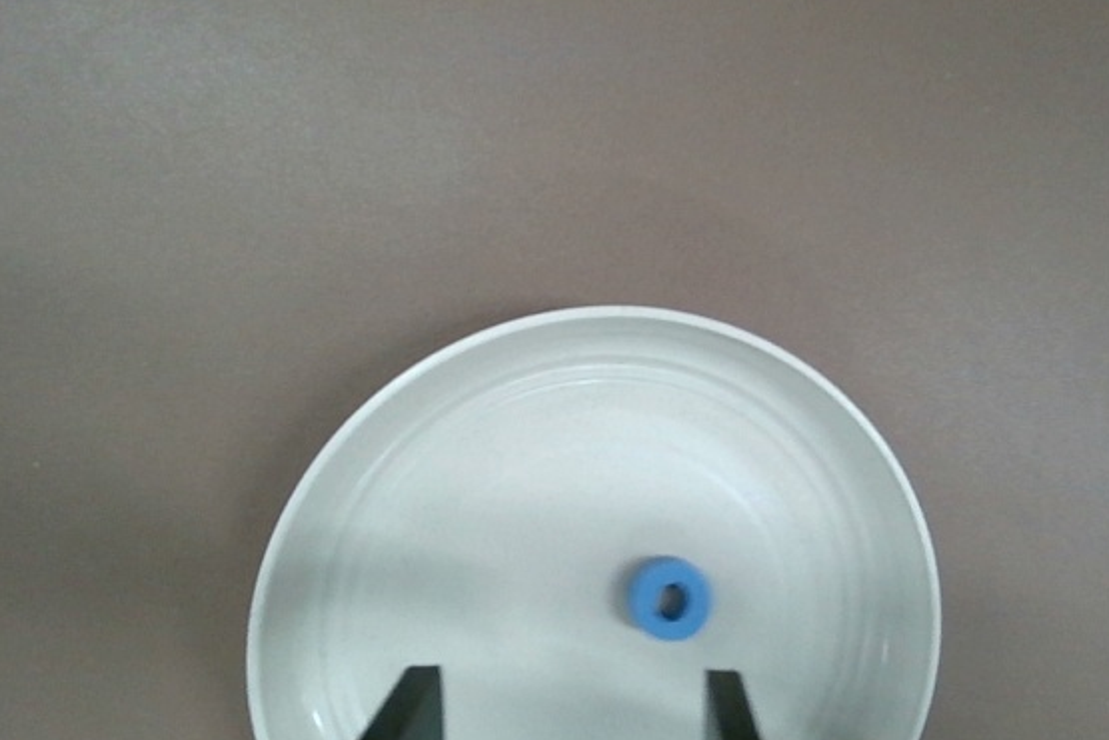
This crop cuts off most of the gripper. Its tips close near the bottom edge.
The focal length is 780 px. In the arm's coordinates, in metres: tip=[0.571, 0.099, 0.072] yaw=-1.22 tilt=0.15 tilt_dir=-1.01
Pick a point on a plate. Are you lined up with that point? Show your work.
Plate: pixel (470, 527)
Spot straight below the gripper: (556, 604)
Error right in the picture: about -0.026 m
Error up in the picture: about 0.025 m
Picture right, in the arm's axes = (cos(yaw), sin(yaw)) = (cos(-1.22), sin(-1.22)) = (0.344, -0.939)
Picture up, in the arm's axes = (-sin(yaw), cos(yaw)) = (0.939, 0.344)
Move = error right * picture right + error up * picture up = -0.026 * (0.344, -0.939) + 0.025 * (0.939, 0.344) = (0.015, 0.033) m
New position = tip + move = (0.571, 0.099) + (0.015, 0.033) = (0.586, 0.132) m
Distance to move = sqrt(0.015^2 + 0.033^2) = 0.036 m
Lined up (within 0.02 m)? 0.036 >= 0.02, so no
